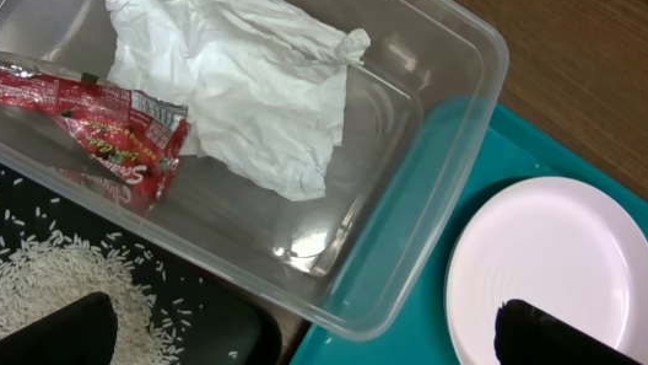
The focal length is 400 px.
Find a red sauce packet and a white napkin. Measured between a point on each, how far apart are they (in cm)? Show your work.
Red sauce packet: pixel (128, 128), depth ≈ 26.1 cm
White napkin: pixel (226, 52), depth ≈ 27.0 cm
Offset across the image ≈ 8.2 cm
Depth offset = 27.0 - 26.1 = 0.9 cm
Distance = √(offset across the image² + depth offset²) = √(8.2² + 0.9²) = 8.2 cm
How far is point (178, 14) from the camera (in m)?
0.245
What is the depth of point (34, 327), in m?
0.073
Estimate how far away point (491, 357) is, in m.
0.304
